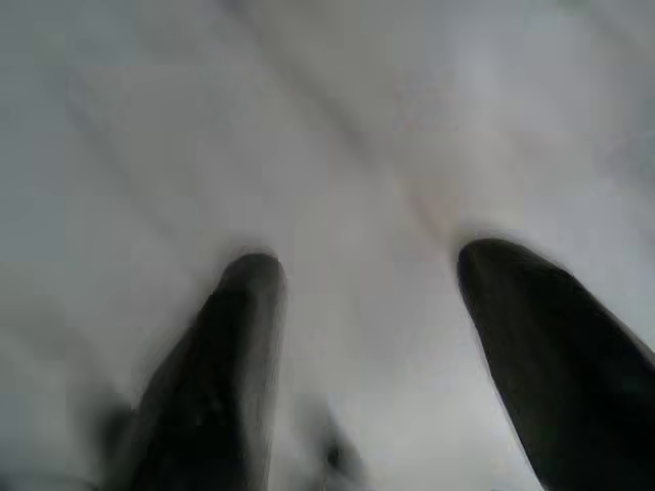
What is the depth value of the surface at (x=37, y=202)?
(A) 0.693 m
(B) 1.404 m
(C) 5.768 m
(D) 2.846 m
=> A
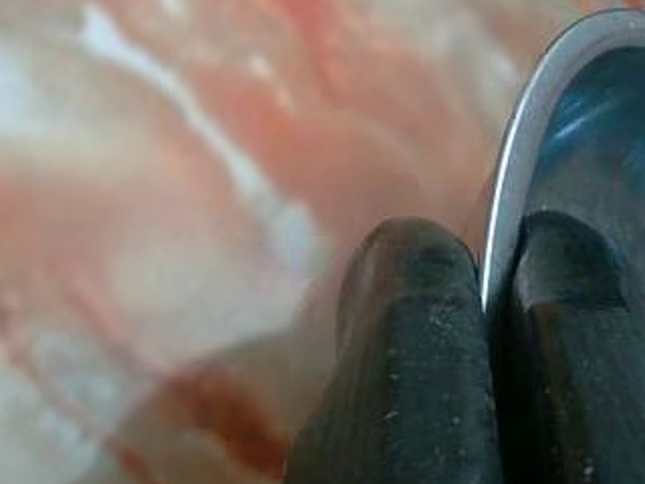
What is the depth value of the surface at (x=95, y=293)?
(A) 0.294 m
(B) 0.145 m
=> B
